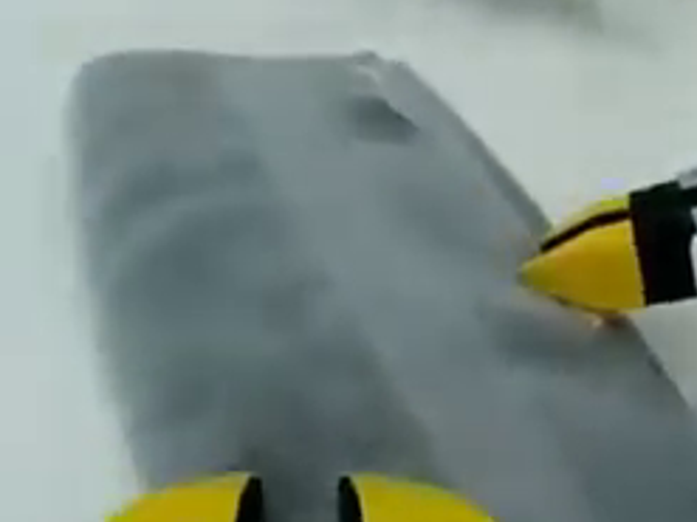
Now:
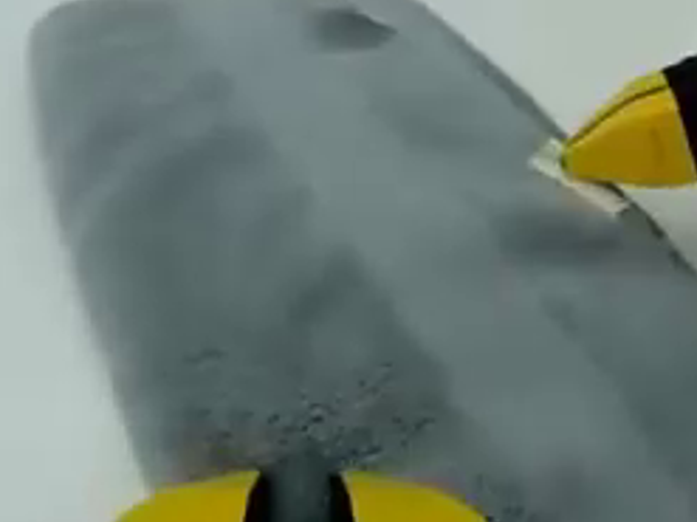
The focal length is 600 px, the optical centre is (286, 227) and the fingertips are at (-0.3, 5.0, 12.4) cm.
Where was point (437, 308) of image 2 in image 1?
[431, 388]
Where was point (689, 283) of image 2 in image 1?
[663, 388]
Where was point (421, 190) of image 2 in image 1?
[425, 282]
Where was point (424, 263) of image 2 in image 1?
[422, 348]
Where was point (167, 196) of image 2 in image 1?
[193, 257]
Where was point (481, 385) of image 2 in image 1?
[464, 459]
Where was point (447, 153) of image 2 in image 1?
[451, 252]
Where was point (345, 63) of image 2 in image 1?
[371, 154]
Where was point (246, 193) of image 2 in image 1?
[267, 265]
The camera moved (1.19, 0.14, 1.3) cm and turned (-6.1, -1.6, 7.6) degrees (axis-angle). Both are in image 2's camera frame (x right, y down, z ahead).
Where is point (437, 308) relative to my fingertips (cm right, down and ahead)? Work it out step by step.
Match in image 1: (431, 388)
Lens distortion: too large to triangulate
Estimated depth ≈ 15.5 cm
Right of the camera = (x − centre x) × depth / focal length = (437 − 286) × 15.5 / 600 = 3.9 cm
Down from the camera = (y − centre y) × depth / focal length = (308 − 227) × 15.5 / 600 = 2.1 cm
From the fingertips = (right, down, depth) − fingertips = (3.9, 2.1, 15.5) − (-0.3, 5.0, 12.4) = (4.2, -2.9, 3.1) cm
If I closed now, would that point be between the fingertips? no
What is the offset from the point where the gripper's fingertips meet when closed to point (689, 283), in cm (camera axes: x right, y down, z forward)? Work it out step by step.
Match in image 1: (663, 388)
Lens distortion: too large to triangulate
Estimated depth ≈ 16.9 cm
Right of the camera ≈ 13.7 cm
Down from the camera ≈ 1.9 cm
From the fingertips = (right, down, depth) − fingertips = (13.7, 1.9, 16.9) − (-0.3, 5.0, 12.4) = (14.0, -3.1, 4.5) cm
If I closed now, would that point be between the fingertips? no
